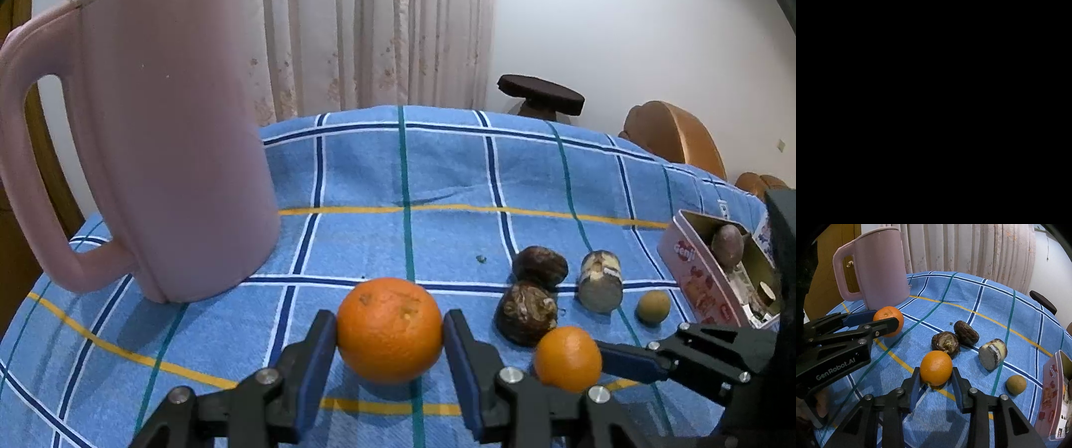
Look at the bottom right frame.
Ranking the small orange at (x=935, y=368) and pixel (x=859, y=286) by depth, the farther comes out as pixel (x=859, y=286).
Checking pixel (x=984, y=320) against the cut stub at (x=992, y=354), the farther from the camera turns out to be pixel (x=984, y=320).
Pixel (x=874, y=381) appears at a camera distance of 0.116 m.
